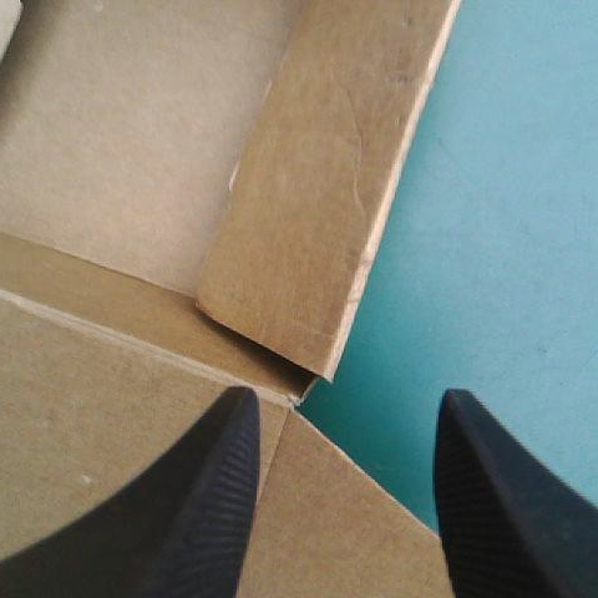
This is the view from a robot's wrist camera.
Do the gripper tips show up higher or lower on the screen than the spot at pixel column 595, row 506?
higher

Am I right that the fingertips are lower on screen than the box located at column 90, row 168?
yes

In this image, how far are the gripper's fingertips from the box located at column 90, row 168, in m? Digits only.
0.262

